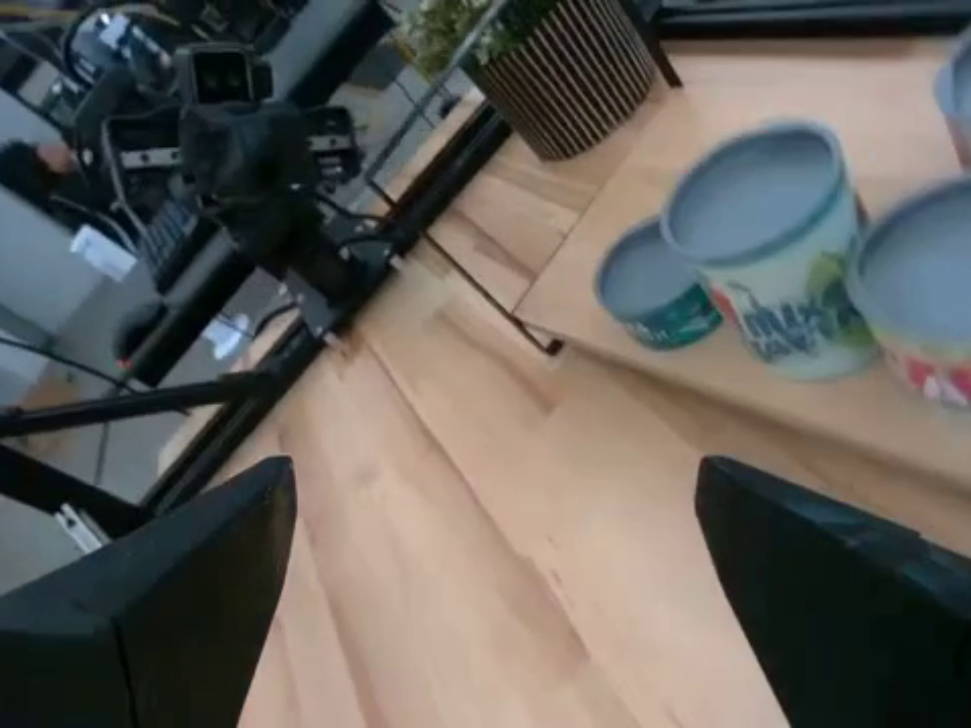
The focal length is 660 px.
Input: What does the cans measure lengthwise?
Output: 10.0 cm
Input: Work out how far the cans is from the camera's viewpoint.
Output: 22.4 cm
